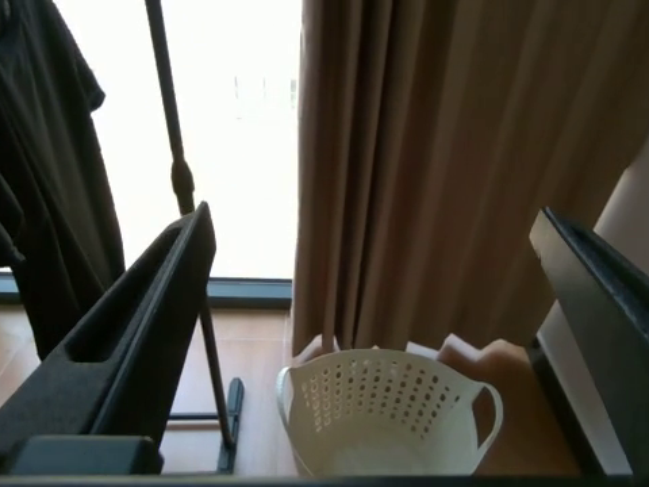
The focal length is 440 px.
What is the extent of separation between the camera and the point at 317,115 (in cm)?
91.1

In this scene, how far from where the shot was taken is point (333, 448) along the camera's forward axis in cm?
109.1

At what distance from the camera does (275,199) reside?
1526 mm

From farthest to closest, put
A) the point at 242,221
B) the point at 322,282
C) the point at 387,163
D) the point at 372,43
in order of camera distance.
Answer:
the point at 242,221
the point at 322,282
the point at 387,163
the point at 372,43

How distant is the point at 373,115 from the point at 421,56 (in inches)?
6.05

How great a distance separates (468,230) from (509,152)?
10.20 inches

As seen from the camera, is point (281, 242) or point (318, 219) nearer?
point (318, 219)

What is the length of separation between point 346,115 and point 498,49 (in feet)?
1.199

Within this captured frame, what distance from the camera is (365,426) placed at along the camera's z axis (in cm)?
115.9

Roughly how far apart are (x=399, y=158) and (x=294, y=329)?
62.5cm

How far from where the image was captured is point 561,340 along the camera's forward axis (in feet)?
3.925

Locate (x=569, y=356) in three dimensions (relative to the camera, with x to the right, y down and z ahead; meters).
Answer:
(0.676, 0.311, 1.161)

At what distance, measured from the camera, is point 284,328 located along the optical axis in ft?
4.717

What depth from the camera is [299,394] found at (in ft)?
3.640

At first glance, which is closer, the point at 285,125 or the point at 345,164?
the point at 345,164

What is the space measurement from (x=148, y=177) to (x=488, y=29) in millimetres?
1069

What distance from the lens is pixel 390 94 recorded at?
0.922 m

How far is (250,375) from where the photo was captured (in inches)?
50.83

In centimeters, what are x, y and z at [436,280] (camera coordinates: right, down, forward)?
(37.0, 12.3, 142.1)

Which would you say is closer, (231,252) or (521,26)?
(521,26)

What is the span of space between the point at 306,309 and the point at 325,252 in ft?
0.765

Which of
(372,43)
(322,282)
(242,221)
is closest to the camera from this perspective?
(372,43)

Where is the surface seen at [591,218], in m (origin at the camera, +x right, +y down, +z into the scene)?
(0.670, -0.063, 1.055)
